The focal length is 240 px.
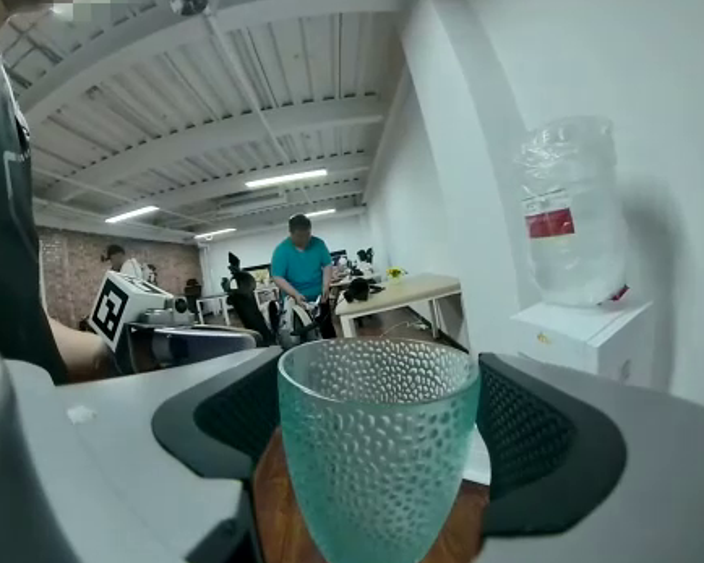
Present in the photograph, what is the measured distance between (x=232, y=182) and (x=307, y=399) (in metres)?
5.17

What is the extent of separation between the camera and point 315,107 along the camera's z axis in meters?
2.65

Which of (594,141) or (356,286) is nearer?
(594,141)

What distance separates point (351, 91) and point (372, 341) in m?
3.42

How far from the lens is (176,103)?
6.700 feet

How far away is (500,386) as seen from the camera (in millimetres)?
69

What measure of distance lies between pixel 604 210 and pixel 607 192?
41 mm

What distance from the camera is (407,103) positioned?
6.772 feet

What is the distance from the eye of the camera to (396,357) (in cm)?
10.7

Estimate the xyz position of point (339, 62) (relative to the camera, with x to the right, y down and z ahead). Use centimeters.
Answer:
(-20.7, -229.0, 198.1)

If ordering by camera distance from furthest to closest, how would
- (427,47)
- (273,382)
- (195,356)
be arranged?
1. (427,47)
2. (195,356)
3. (273,382)

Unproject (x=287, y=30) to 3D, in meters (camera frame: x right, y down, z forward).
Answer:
(-0.660, -2.139, 1.460)

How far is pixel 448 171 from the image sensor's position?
121.2 cm

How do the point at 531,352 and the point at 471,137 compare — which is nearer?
the point at 531,352

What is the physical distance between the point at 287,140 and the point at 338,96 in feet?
4.03

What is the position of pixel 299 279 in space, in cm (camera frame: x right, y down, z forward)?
(-46.7, -0.9, 218.5)

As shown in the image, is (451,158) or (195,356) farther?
(451,158)

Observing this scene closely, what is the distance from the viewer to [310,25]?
1.44 meters

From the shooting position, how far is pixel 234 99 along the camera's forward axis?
228.6 centimetres

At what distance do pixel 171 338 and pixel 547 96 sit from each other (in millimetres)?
1360

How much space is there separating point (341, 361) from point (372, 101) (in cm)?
351.2

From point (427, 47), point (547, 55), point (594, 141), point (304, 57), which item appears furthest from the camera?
point (304, 57)

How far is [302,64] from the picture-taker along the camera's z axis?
1.94 m
